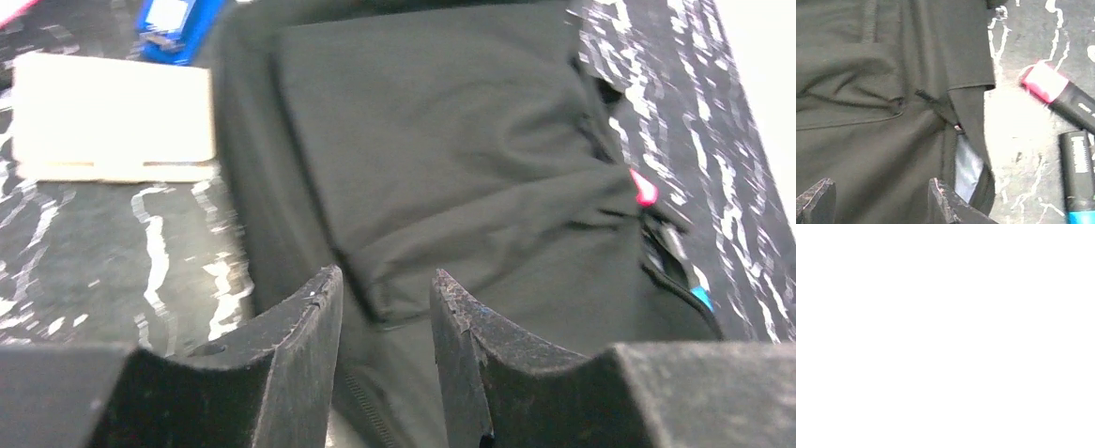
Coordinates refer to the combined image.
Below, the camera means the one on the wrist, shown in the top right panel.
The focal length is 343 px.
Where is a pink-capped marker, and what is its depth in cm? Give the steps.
Position in the image: (1074, 103)
Edge pixels: (1066, 118), (1084, 92)
Size in the image = √((1084 - 1066)² + (118 - 92)²) = 32 px
Actual size ≈ 2.8 cm
Depth = focal length × actual size / size in the image = 343 × 2.8 / 32 = 30.0 cm
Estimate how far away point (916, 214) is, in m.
0.255
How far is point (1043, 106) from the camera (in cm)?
32.8
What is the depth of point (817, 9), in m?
0.257
